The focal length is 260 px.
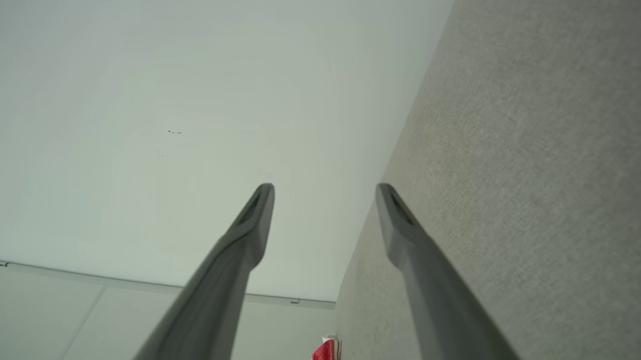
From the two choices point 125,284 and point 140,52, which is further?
point 125,284

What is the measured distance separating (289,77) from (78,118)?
589 mm

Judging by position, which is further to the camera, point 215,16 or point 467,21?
point 215,16

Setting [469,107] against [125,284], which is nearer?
[469,107]

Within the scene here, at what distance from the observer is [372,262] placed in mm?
448

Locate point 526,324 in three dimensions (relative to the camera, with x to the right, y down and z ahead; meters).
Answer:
(0.129, 0.091, 0.153)

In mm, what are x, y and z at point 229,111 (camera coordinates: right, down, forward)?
(-225, -171, 630)

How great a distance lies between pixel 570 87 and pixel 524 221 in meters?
0.087

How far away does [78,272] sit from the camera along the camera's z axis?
110.3cm

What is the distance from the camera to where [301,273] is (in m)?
1.023

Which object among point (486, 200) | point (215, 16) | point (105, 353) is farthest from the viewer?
point (105, 353)

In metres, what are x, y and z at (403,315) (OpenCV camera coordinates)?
(0.099, 0.162, 0.301)

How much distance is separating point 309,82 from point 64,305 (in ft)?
4.065

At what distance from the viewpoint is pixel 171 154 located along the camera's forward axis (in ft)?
2.334

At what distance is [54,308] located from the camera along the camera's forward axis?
91.2 cm

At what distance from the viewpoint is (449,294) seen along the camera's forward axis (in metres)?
0.062

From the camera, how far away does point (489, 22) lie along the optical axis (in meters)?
0.228

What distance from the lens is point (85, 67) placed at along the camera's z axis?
577mm

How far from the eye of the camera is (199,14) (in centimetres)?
50.8

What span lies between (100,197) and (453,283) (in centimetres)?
108.0

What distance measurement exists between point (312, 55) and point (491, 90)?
416 mm

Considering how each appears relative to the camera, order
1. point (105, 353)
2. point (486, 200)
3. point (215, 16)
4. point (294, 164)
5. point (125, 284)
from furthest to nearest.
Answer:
point (125, 284), point (105, 353), point (294, 164), point (215, 16), point (486, 200)

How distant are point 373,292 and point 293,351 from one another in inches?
31.01
